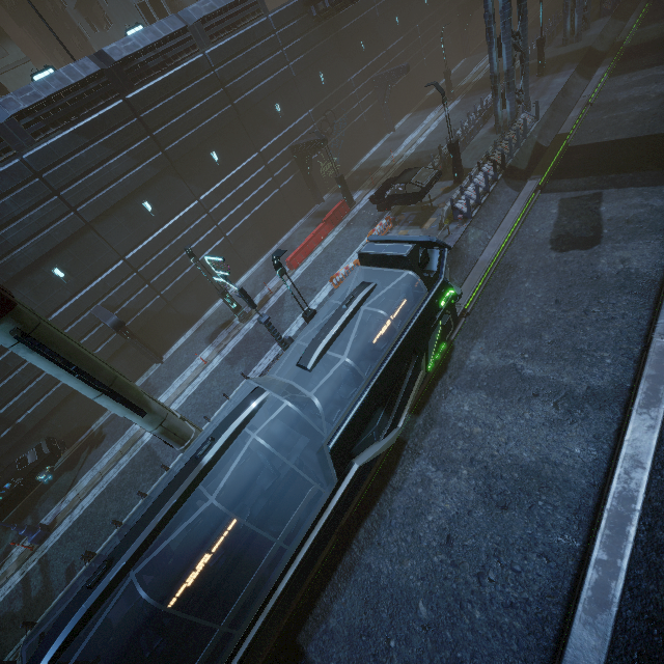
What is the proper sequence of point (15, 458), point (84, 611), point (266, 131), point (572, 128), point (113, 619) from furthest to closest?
point (266, 131), point (572, 128), point (15, 458), point (113, 619), point (84, 611)

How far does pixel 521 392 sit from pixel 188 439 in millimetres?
11168

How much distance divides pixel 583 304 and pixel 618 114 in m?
16.5

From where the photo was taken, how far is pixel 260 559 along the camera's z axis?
8.96 metres

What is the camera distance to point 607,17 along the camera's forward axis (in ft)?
95.7

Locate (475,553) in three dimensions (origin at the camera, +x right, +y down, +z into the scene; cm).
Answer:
(399, 615, 922)

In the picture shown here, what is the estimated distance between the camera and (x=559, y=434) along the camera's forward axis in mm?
10289

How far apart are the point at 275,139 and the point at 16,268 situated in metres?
17.9

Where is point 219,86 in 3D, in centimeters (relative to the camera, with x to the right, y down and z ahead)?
(-717, -1564, 2116)

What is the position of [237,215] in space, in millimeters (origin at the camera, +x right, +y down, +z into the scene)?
(-6778, -8333, 23703)

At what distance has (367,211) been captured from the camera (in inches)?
930

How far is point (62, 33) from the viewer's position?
122ft

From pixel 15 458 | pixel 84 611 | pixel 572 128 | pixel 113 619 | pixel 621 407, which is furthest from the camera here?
pixel 572 128

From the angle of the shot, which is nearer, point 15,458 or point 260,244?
point 15,458

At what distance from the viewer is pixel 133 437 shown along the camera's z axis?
688 inches

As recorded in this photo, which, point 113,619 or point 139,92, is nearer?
point 113,619

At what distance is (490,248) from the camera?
637 inches

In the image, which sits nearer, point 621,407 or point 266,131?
point 621,407

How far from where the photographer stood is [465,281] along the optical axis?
15.4 m

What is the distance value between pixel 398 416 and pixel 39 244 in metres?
19.2

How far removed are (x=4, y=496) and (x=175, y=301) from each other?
12966mm

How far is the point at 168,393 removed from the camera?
61.8 feet

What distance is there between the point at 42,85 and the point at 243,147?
1065cm
